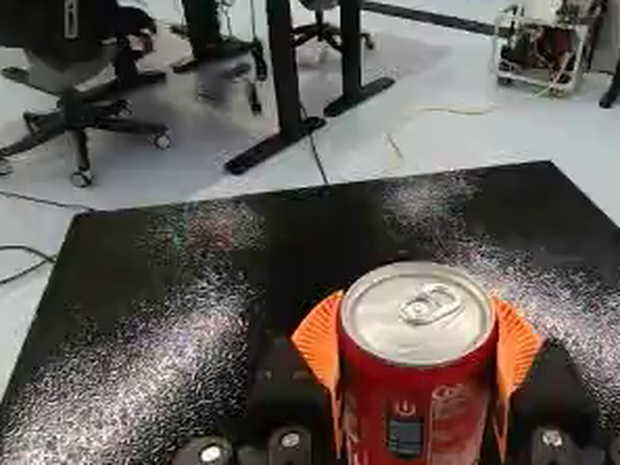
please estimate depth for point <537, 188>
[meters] About 0.475 meters.
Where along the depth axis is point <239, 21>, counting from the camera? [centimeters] About 373.7 centimeters.
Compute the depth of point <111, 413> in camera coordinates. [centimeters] About 31.8 centimeters.
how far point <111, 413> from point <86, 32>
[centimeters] About 178.5 centimeters.
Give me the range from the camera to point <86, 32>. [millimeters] About 1819 millimeters.
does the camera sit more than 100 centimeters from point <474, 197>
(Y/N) N.
